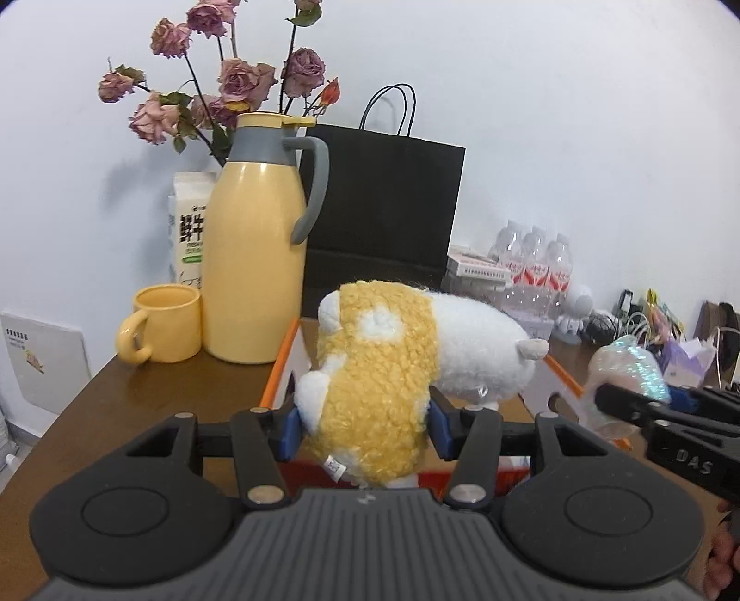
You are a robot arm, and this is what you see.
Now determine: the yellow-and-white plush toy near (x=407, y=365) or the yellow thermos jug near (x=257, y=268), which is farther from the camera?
the yellow thermos jug

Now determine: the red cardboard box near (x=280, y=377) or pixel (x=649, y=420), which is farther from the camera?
the red cardboard box near (x=280, y=377)

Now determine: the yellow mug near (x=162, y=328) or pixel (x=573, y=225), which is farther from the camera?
pixel (x=573, y=225)

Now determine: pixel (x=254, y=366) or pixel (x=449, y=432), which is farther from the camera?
pixel (x=254, y=366)

